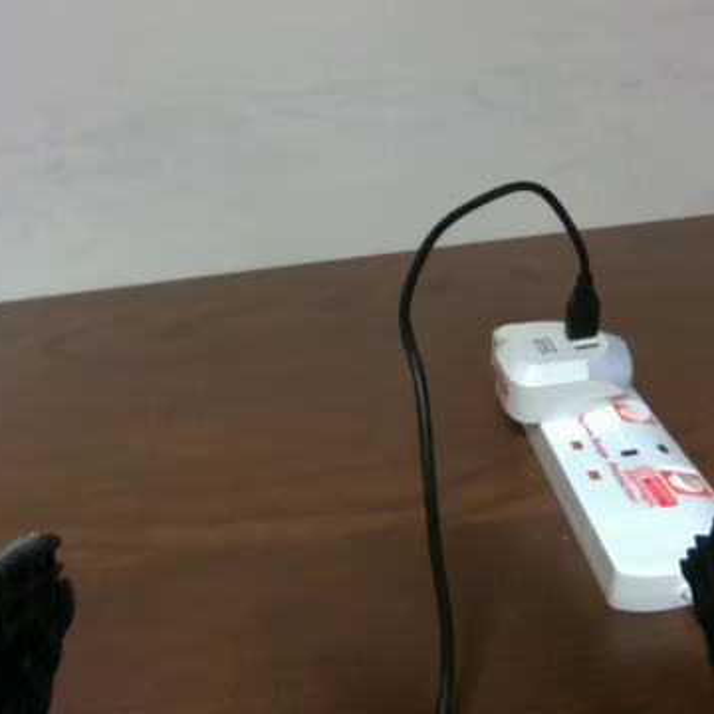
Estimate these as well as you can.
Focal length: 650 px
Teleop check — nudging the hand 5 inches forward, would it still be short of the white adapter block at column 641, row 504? yes
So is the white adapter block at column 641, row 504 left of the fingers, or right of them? right
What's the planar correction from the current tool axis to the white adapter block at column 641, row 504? right: 4.8 inches; down: 4.2 inches
